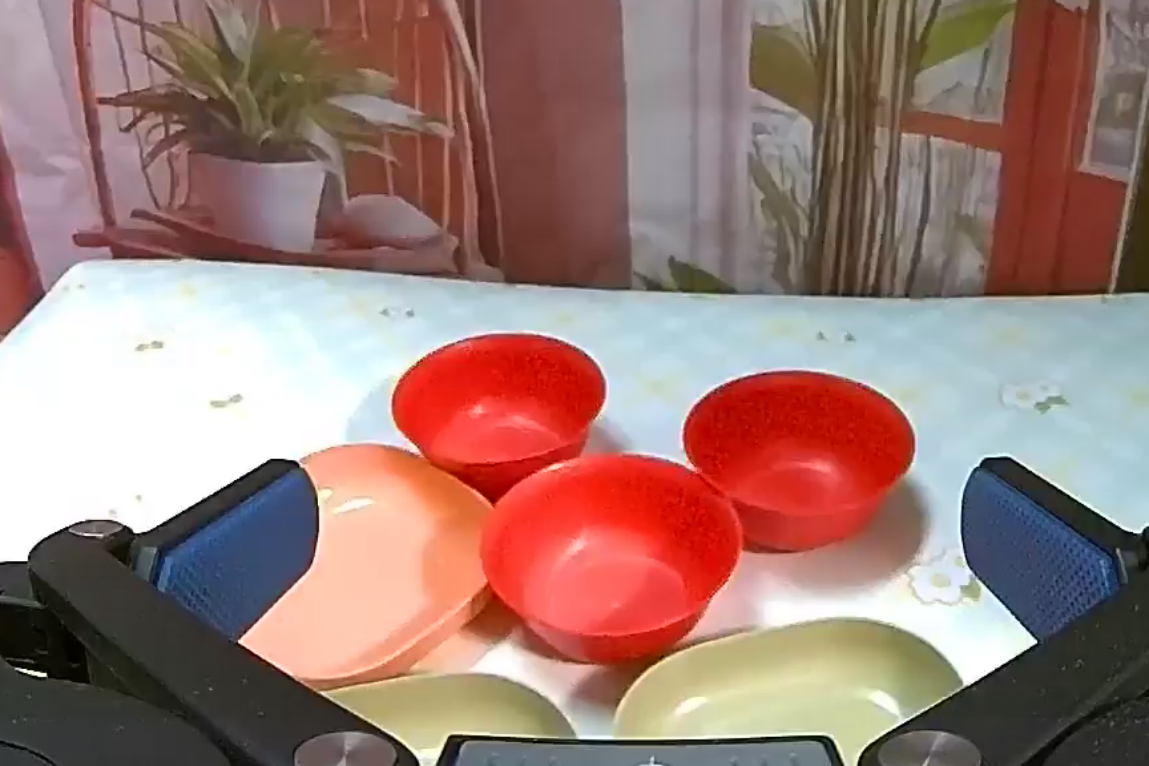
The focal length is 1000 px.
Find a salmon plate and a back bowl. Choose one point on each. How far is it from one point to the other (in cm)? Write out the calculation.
Salmon plate: pixel (375, 568), depth ~ 48.3 cm
Back bowl: pixel (498, 408), depth ~ 58.1 cm
Offset in the image plane ~ 8.7 cm
Depth offset = 58.1 - 48.3 = 9.8 cm
Straight-line distance = sqrt(offset in the image plane**2 + depth offset**2) = sqrt(8.7**2 + 9.8**2) = 13.1 cm
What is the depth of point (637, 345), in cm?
66.7
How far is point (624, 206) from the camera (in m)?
0.795
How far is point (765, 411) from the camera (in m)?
0.539
